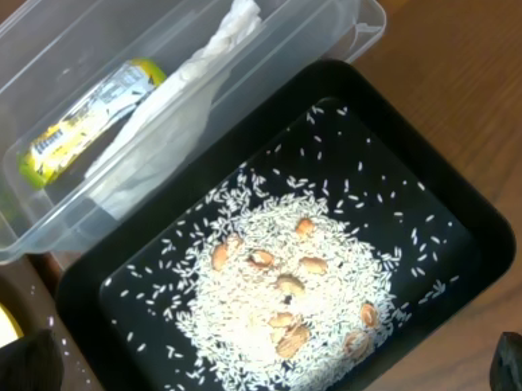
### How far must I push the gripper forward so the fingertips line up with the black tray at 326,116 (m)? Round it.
0.26

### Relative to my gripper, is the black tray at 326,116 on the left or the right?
right

